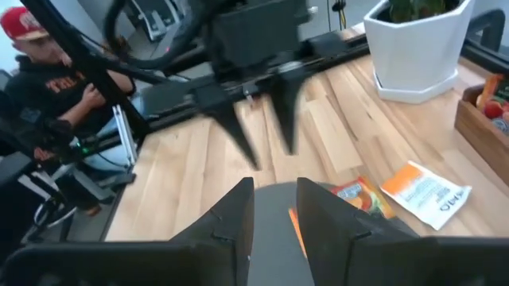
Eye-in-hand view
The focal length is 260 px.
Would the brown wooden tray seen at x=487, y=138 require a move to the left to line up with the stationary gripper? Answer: yes
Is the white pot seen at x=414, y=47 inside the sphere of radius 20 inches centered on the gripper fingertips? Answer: yes
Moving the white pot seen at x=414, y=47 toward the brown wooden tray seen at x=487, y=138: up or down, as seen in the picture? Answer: down
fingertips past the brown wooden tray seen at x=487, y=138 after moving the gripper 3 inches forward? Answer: no
